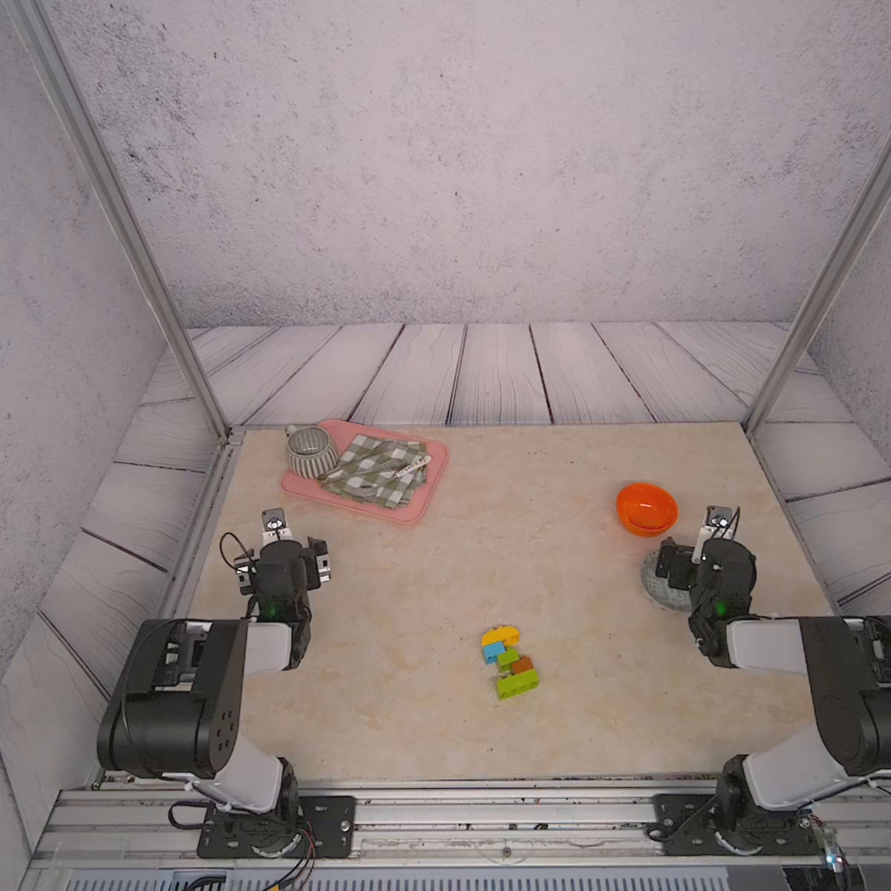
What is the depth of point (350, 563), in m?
1.02
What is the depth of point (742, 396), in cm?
122.0
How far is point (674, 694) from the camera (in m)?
0.86
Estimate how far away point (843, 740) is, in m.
0.47
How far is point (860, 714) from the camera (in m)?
0.45
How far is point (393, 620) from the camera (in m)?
0.95
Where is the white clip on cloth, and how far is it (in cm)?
(420, 461), 114.4 cm
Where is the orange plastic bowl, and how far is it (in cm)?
(647, 510), 105.8 cm
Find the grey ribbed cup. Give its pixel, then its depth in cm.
(313, 454), 109.1 cm
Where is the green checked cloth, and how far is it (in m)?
(390, 473), 1.134 m
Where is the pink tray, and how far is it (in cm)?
(394, 475), 112.9 cm
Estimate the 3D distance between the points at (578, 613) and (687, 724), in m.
0.23
